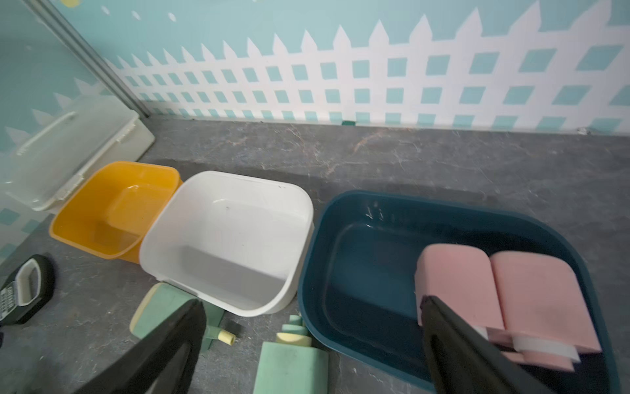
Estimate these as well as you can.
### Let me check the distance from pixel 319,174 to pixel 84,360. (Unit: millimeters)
439 millimeters

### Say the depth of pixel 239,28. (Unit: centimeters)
41.9 centimeters

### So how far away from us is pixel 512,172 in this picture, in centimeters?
31.9 centimeters

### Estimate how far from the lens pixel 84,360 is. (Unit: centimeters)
32.0 centimeters

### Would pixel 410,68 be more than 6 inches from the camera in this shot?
Yes

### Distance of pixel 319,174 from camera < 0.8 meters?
Yes

